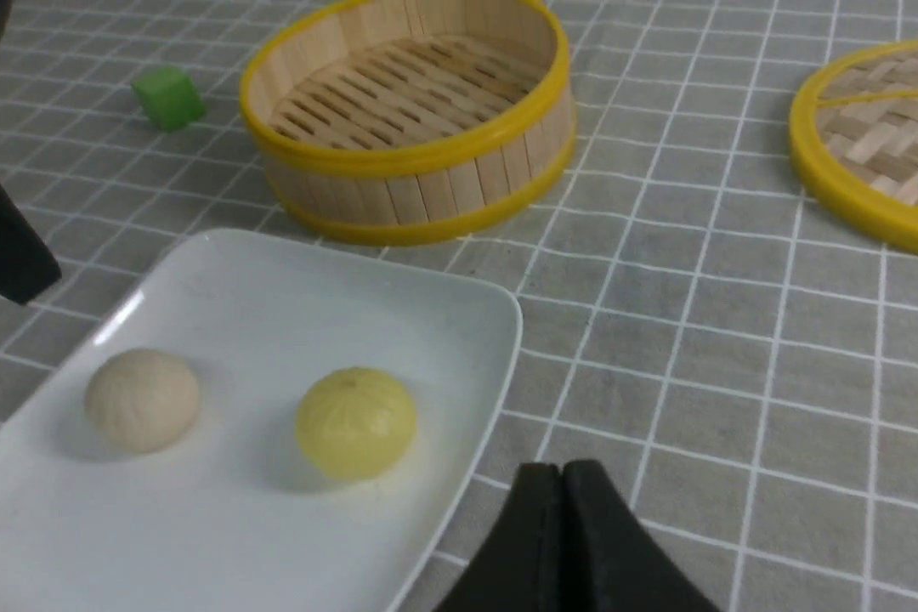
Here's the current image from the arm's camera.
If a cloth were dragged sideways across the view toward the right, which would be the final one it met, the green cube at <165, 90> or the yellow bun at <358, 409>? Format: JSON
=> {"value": "the yellow bun"}
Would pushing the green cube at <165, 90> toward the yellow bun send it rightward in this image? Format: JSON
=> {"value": "yes"}
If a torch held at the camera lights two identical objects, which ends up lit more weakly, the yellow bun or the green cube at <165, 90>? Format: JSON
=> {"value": "the green cube"}
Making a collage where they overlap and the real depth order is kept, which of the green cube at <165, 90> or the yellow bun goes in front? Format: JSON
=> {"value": "the yellow bun"}
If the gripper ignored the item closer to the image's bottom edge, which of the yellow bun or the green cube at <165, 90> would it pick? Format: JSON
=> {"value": "the green cube"}
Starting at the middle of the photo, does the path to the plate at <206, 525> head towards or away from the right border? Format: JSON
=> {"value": "away from"}
